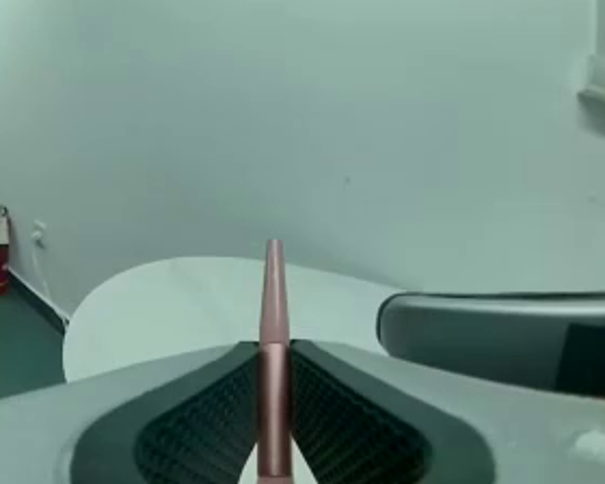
For the spot at (390, 225) and the spot at (141, 113), whose distance to the camera is larger?
Answer:
The spot at (141, 113) is further.
Compute the depth of the spot at (364, 158) in camera coordinates.
Answer:
73.7 cm, roughly.
Camera-to-spot at (55, 262) range?
Answer:
I'd estimate 118.1 cm.
